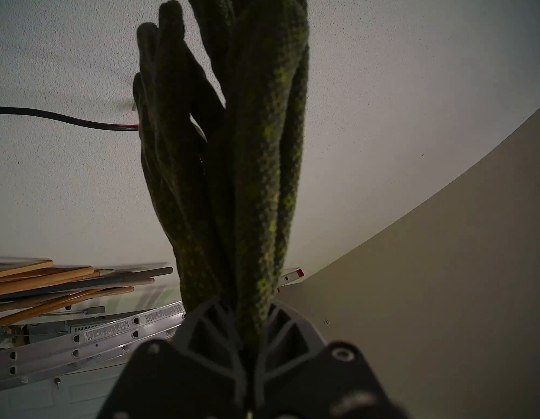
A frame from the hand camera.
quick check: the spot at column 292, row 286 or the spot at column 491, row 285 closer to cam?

The spot at column 491, row 285.

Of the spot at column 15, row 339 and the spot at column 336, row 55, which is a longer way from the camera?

The spot at column 15, row 339.

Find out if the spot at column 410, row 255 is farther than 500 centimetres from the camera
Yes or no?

No.

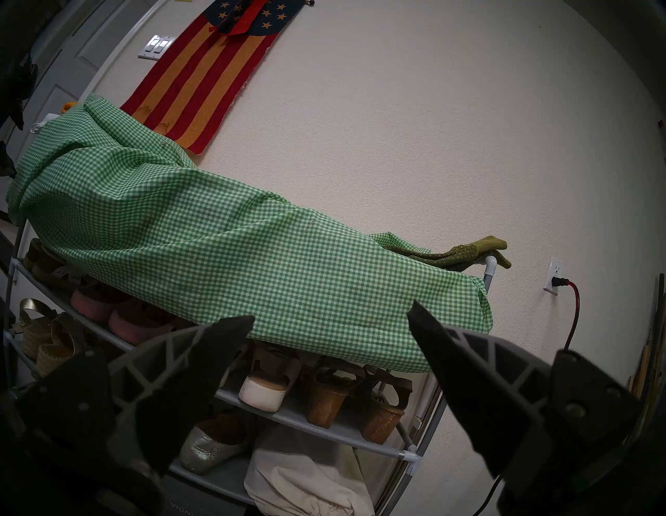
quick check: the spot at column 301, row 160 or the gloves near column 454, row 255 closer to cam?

The gloves near column 454, row 255.

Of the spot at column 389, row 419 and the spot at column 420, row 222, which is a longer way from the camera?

The spot at column 420, row 222.

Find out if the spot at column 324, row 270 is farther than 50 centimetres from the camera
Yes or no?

No.

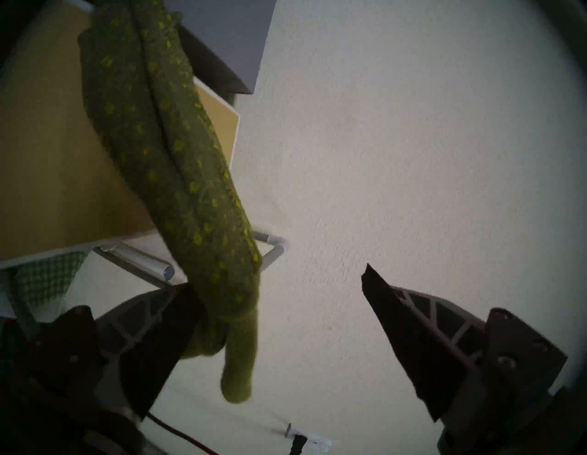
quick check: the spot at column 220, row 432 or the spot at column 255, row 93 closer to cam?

The spot at column 255, row 93.

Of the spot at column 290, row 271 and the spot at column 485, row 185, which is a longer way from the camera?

The spot at column 290, row 271.

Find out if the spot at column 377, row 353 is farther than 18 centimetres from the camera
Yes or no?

Yes.

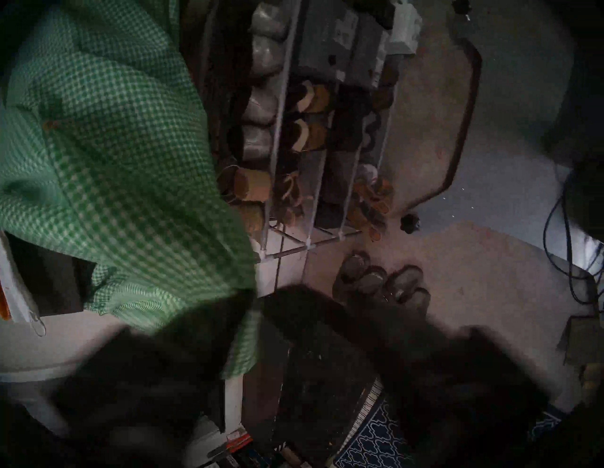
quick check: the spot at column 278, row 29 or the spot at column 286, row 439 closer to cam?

The spot at column 278, row 29.

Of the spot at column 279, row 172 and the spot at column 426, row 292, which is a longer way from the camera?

The spot at column 426, row 292.

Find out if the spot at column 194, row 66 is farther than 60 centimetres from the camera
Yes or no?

No.

